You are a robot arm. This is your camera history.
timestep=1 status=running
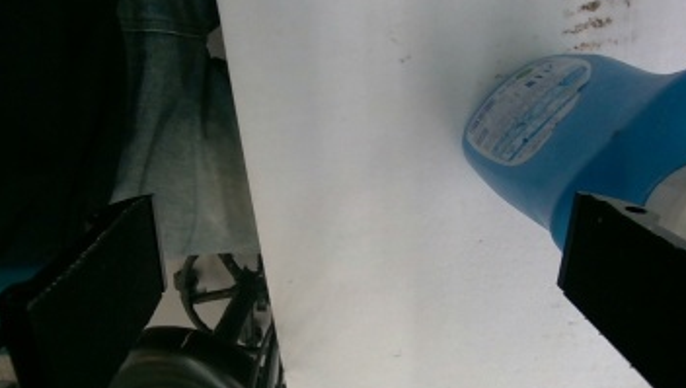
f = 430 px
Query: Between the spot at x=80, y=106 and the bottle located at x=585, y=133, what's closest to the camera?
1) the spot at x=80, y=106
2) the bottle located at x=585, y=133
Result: 2)
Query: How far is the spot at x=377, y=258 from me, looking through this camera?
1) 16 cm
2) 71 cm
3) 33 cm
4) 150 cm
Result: 3)
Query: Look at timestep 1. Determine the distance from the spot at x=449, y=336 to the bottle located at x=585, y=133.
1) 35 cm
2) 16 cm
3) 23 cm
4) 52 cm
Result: 3)
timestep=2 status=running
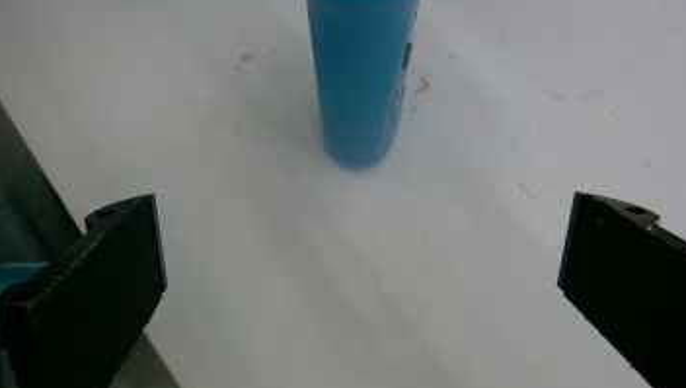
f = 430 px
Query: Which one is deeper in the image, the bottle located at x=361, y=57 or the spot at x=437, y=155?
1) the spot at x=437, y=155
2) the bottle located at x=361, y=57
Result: 1)
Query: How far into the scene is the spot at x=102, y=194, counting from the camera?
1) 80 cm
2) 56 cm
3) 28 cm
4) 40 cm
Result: 3)
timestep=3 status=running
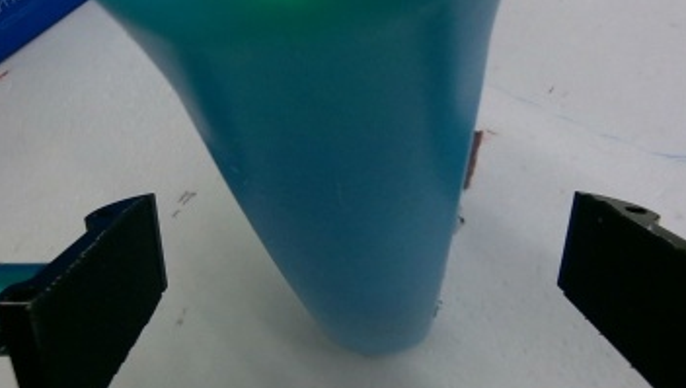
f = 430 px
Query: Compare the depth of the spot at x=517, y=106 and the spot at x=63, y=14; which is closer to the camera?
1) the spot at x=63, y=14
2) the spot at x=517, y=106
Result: 2)
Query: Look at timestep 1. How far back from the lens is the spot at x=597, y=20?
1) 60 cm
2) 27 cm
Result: 2)
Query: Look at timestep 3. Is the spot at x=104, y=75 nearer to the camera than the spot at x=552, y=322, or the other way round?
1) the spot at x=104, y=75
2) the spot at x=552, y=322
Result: 2)
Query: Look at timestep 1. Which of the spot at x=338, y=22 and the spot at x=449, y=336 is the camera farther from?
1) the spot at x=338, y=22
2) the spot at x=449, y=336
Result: 2)
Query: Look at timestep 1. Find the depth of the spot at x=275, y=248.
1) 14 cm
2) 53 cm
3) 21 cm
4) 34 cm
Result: 4)
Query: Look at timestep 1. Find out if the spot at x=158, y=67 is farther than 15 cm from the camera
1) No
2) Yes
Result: 2)
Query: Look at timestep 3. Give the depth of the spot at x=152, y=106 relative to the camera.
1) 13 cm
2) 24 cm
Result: 2)
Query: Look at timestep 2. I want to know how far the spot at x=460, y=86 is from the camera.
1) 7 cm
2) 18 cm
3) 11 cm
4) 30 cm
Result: 4)
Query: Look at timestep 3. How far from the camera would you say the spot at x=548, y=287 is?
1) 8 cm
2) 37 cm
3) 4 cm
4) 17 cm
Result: 4)
